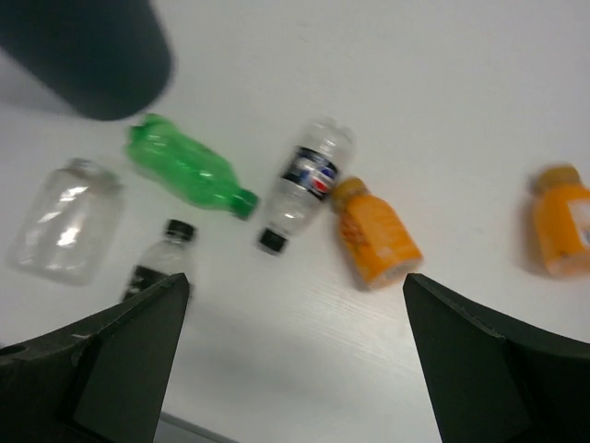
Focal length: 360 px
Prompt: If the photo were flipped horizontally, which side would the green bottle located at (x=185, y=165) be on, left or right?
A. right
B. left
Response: A

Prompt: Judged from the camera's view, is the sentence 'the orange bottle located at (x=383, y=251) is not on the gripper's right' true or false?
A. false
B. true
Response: A

